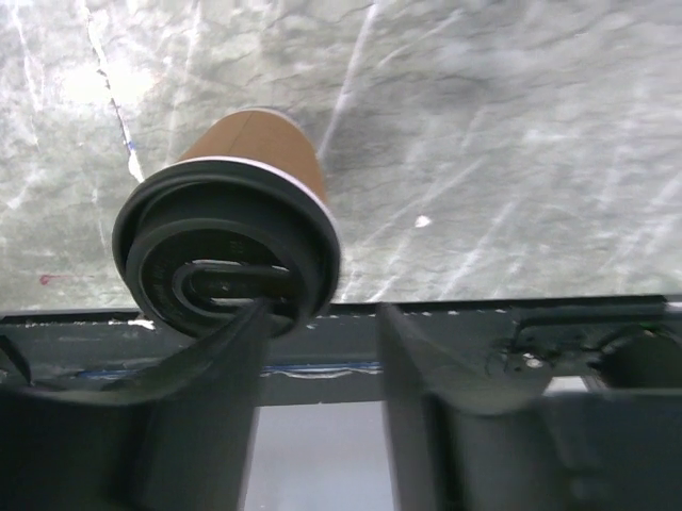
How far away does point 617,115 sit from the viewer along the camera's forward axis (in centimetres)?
23.2

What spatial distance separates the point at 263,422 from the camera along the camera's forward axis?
41.3 centimetres

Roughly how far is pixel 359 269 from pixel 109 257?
173mm

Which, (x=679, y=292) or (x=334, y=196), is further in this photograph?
(x=679, y=292)

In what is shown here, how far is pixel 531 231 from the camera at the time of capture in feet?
0.920

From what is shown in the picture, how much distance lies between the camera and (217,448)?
0.286ft

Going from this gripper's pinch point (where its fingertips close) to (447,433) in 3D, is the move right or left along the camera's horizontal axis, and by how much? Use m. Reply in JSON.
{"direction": "right", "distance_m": 0.020}

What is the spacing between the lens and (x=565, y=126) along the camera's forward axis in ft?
0.770

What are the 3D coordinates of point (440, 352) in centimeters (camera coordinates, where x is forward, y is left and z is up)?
(9.7, -2.3, -2.2)

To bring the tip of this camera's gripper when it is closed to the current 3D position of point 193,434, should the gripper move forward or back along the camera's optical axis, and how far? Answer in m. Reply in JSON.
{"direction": "back", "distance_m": 0.076}

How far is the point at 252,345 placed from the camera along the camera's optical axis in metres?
0.118

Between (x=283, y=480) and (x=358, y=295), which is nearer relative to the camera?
(x=358, y=295)

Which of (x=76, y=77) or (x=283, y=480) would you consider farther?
(x=283, y=480)

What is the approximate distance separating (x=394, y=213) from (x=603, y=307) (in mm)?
196

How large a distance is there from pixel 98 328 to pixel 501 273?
31.1cm

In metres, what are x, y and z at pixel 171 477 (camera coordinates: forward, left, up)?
(0.066, 0.027, -0.035)

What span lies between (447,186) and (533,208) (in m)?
0.061

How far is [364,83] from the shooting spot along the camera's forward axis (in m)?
0.218

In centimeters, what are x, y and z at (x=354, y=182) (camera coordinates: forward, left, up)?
(25.3, -0.9, 4.6)

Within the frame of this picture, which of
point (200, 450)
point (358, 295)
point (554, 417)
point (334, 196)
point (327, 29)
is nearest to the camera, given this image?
point (554, 417)

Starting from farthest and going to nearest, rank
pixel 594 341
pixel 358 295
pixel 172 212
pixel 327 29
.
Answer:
pixel 594 341 → pixel 358 295 → pixel 327 29 → pixel 172 212

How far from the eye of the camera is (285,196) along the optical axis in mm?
143

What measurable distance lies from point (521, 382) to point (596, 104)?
0.812ft

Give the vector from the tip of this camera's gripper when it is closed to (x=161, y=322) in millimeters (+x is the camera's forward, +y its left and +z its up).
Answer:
(17, 65, -8)

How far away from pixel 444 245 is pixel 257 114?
0.495ft

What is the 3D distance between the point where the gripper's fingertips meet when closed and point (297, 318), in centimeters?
1.8

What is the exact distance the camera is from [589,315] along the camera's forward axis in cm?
33.0
